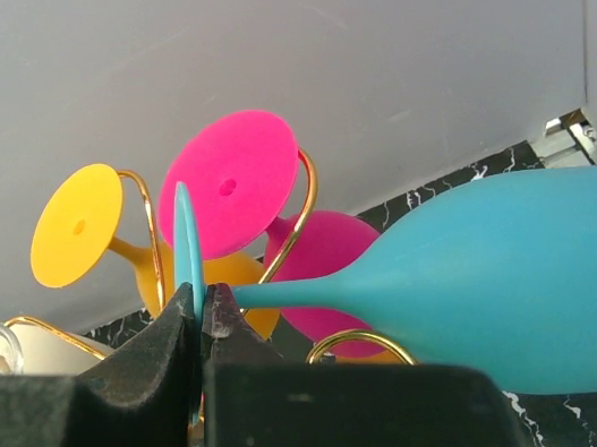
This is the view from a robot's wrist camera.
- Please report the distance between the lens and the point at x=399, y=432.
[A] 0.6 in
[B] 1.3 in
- [B]
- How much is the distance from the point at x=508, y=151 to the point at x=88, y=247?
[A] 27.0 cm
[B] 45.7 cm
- [B]
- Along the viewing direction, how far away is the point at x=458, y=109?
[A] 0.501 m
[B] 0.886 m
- [A]
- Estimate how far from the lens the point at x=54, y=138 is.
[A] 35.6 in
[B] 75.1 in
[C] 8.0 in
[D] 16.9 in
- [D]
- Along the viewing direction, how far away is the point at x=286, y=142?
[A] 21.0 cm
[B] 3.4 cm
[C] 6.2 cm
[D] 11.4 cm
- [A]
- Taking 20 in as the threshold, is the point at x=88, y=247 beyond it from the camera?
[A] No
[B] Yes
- [A]
